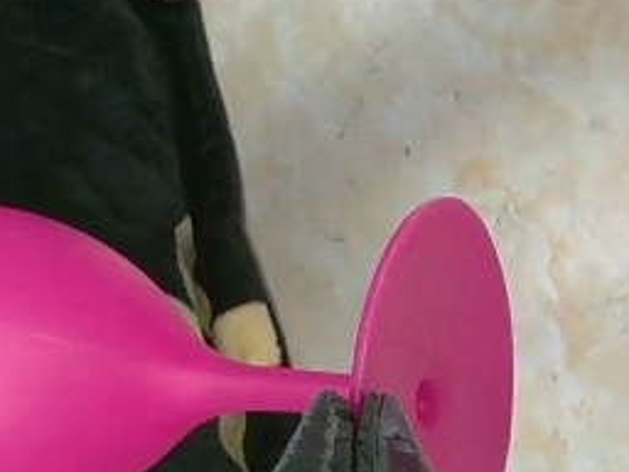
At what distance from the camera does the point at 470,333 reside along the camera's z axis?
0.608 feet

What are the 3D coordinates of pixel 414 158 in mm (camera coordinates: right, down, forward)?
(44, -34, 429)

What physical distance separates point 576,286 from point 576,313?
0.010 meters

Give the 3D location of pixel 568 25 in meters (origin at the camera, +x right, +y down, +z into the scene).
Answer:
(0.099, -0.082, 0.376)

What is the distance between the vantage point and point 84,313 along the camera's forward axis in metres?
0.196

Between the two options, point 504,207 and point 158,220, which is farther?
point 158,220

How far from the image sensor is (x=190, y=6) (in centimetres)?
53.8

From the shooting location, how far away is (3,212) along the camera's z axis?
8.60 inches

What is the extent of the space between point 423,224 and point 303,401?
0.043 m

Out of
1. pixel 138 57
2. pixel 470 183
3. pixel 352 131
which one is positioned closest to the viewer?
pixel 470 183

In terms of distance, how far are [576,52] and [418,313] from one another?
0.774 ft

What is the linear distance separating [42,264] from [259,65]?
316 millimetres

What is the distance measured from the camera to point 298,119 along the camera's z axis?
0.482 metres

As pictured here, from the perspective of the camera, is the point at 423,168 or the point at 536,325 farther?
the point at 423,168

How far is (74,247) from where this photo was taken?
211mm

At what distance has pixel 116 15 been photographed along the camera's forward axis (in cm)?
49.5

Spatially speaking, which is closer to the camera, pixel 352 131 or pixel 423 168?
pixel 423 168

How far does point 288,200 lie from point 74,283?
0.940 ft

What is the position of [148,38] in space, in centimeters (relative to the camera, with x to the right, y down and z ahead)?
(-8.6, -10.3, 51.3)

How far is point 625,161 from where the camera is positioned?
1.167 ft

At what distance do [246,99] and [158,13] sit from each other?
0.235 feet

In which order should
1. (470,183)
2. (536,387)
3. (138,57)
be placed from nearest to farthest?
(536,387) → (470,183) → (138,57)

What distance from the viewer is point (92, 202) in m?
0.451
